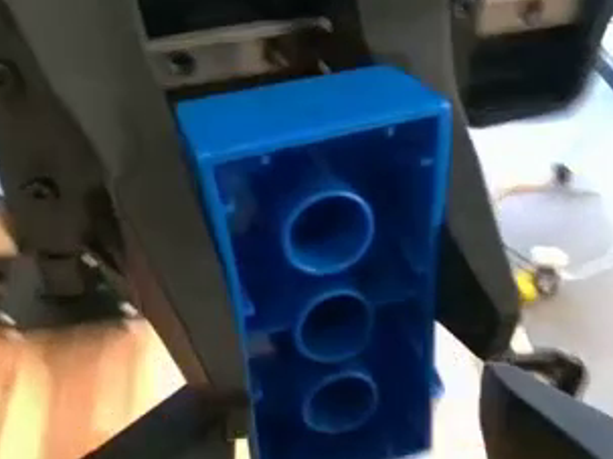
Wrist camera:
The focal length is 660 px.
More than 1.1 m between the camera and the point at (7,251)?
no
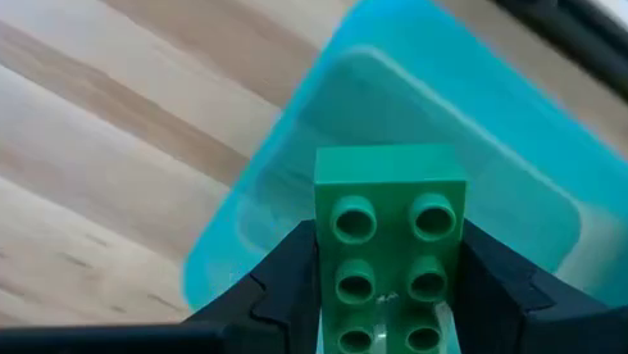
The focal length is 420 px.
More than 0.4 m between the camera and the point at (236,240)?
no
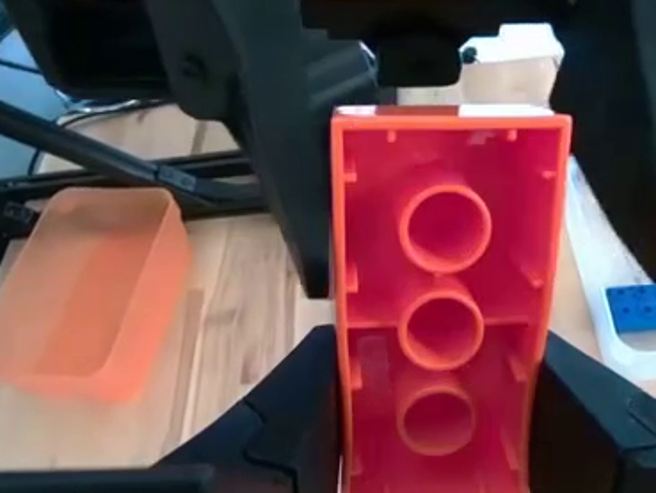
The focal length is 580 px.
More than 0.093 m between the camera and the point at (571,476)?
no
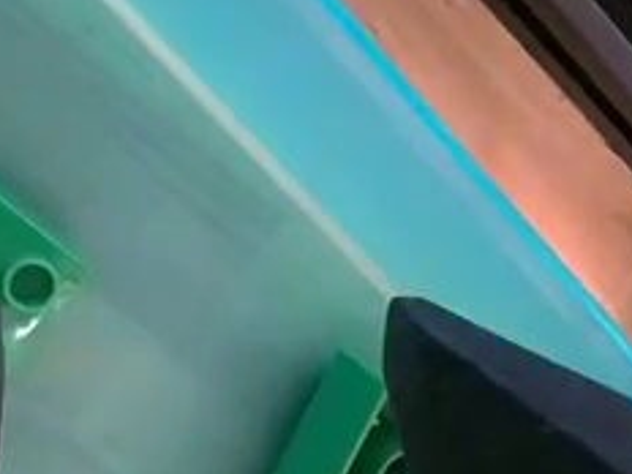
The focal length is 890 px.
More than 0.3 m between the camera and the point at (611,200)?
no
